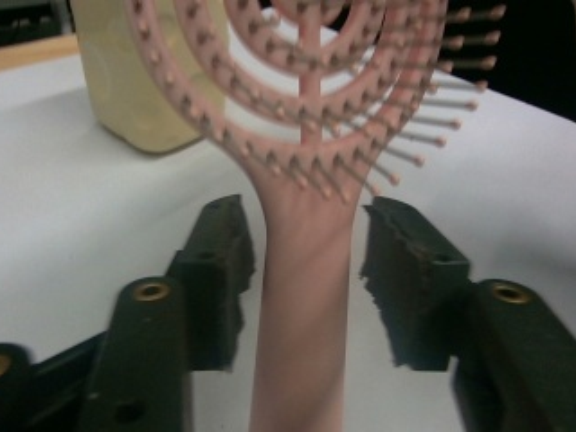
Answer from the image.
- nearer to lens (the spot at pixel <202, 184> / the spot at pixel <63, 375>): The spot at pixel <63, 375>
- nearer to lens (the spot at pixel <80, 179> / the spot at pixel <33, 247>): The spot at pixel <33, 247>
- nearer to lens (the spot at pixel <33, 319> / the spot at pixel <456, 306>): The spot at pixel <456, 306>
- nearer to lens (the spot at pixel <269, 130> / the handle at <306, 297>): The handle at <306, 297>
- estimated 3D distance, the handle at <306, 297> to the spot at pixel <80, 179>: 9 inches
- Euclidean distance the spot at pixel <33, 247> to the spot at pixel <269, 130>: 8 inches
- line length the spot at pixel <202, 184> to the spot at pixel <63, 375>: 8 inches
